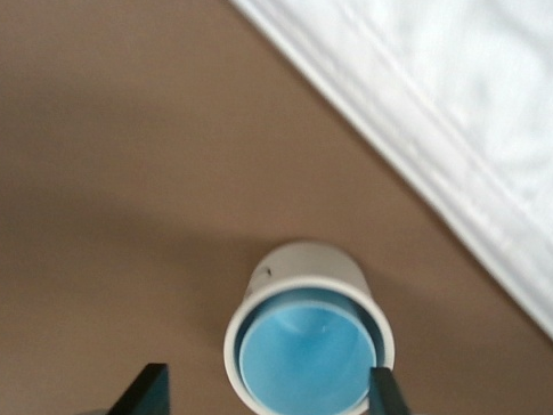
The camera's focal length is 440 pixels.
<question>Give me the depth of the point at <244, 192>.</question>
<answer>30.0 centimeters</answer>
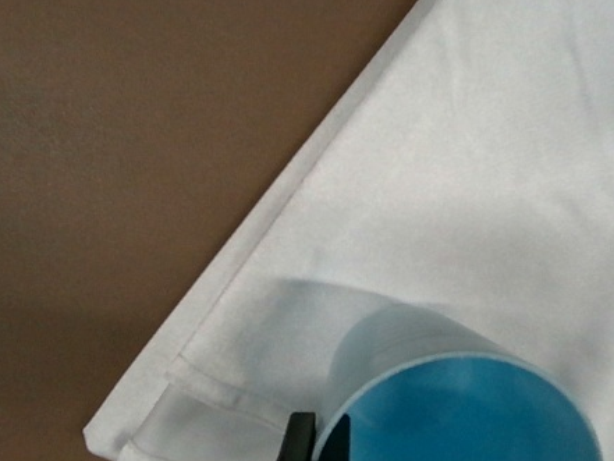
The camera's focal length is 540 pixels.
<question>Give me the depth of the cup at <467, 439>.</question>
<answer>19.8 centimeters</answer>
